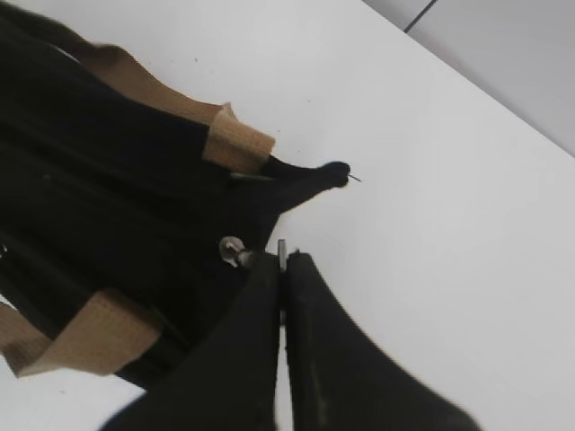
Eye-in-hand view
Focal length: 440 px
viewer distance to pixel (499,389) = 39 cm.
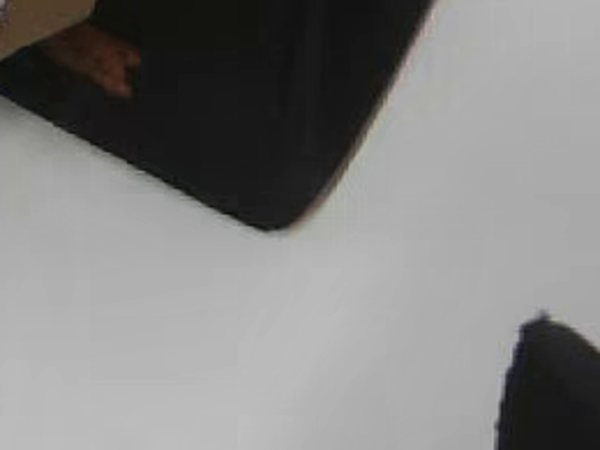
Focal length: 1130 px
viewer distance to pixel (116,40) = 36 cm.
